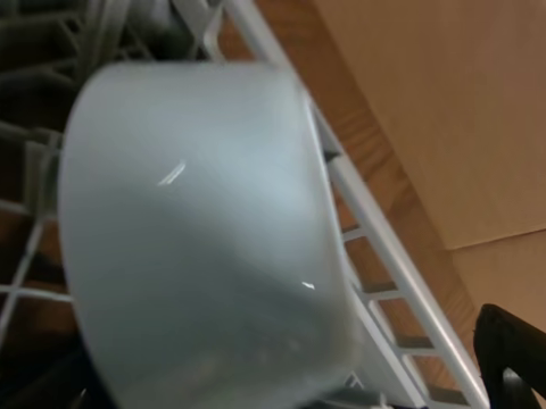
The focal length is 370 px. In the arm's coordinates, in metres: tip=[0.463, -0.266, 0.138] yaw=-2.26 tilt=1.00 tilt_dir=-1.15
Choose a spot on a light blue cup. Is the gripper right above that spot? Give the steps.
Light blue cup: pixel (195, 228)
Where the gripper would land: (158, 352)
Offset right in the image ≈ -0.036 m (measured parallel to the ground, though from here the point appears right of the landing spot)
Offset up in the image ≈ 0.018 m
Image right, in the arm's axes = (cos(yaw), sin(yaw)) = (cos(-2.26), sin(-2.26)) = (-0.636, -0.772)
Image up, in the arm's axes = (-sin(yaw), cos(yaw)) = (0.772, -0.636)
Move = offset right × image right + offset up × image up = -0.036 × (-0.636, -0.772) + 0.018 × (0.772, -0.636) = (0.037, 0.016) m
Goal = tip + move = (0.463, -0.266) + (0.037, 0.016) = (0.500, -0.250) m
Distance to move = √(0.037² + 0.016²) = 0.040 m
Lined up (within 0.02 m)? 0.040 ≥ 0.02, so no
